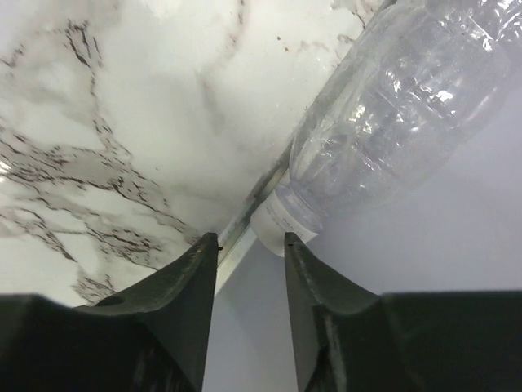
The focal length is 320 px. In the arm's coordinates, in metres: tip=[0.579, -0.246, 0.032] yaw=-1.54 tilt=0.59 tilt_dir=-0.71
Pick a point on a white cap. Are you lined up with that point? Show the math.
White cap: at (271, 220)
Going straight down, the gripper lands at: (239, 226)
Offset right in the picture ≈ 0.010 m
Offset up in the picture ≈ 0.008 m
Picture right, in the arm's axes = (cos(yaw), sin(yaw)) = (cos(-1.54), sin(-1.54)) = (0.031, -1.000)
Picture up, in the arm's axes = (-sin(yaw), cos(yaw)) = (1.000, 0.031)
Move = offset right × picture right + offset up × picture up = 0.010 × (0.031, -1.000) + 0.008 × (1.000, 0.031) = (0.008, -0.010) m
Target = tip + move = (0.579, -0.246) + (0.008, -0.010) = (0.587, -0.256) m
Length of the move = √(0.008² + (-0.010)²) = 0.013 m
Lined up (within 0.02 m)? 0.013 < 0.02, so yes
